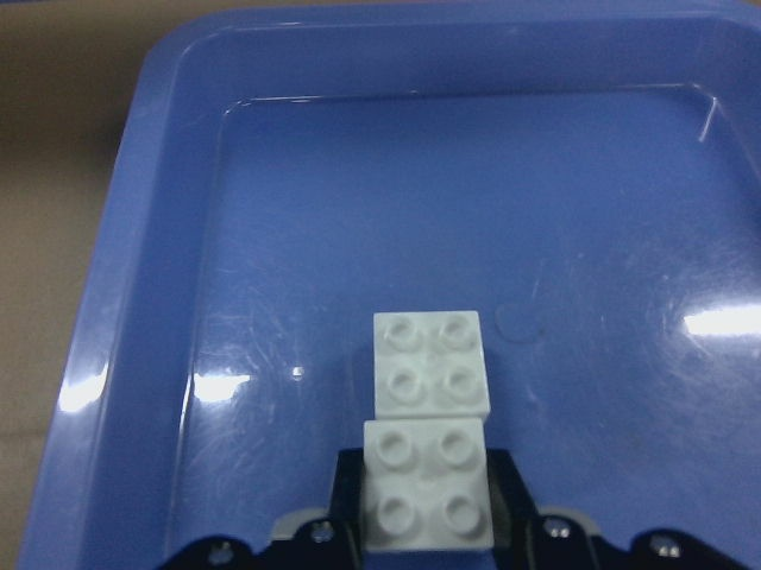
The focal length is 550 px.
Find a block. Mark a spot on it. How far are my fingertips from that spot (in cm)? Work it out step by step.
Where the fingertips would meet: at (423, 483), depth ≈ 16.0 cm
Block: at (429, 353), depth ≈ 16.1 cm
Ahead = object depth - fingertip depth = 16.1 - 16.0 = 0.1 cm
Right of the fingertips ≈ 0.2 cm
Down from the fingertips ≈ -3.8 cm
Straight-line distance = √(ahead² + right² + down²) = √(0.1² + 0.2² + (-3.8)²) = 3.8 cm
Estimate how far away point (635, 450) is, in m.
0.165
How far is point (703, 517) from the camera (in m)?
0.156
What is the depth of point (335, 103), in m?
0.242
